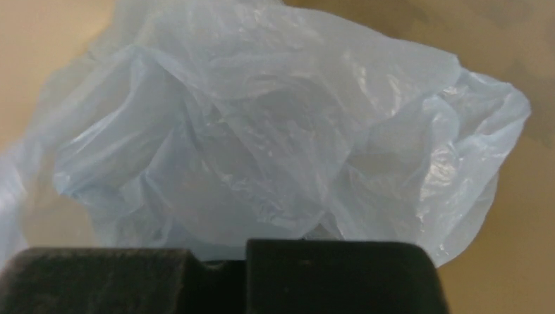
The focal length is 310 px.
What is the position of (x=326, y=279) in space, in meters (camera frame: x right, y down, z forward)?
(0.005, 0.013, 0.031)

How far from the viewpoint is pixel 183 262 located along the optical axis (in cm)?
3.5

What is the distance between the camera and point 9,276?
0.031 meters

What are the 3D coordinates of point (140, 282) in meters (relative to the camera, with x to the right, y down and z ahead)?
(-0.014, 0.013, 0.030)

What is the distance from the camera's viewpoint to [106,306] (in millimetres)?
29

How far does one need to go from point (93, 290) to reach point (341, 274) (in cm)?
2.5

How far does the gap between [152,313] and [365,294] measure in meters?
0.021

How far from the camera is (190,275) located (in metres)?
0.037

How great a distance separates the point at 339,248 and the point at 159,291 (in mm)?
19

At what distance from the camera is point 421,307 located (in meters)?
0.030

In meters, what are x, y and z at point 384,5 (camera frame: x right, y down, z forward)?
(0.083, -0.118, 0.239)

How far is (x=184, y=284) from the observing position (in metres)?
0.035

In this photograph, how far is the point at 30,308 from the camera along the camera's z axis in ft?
0.093

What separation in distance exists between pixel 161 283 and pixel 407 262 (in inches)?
1.02

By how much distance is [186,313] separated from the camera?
36 millimetres

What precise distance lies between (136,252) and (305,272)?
0.061ft

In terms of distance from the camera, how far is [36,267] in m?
0.031
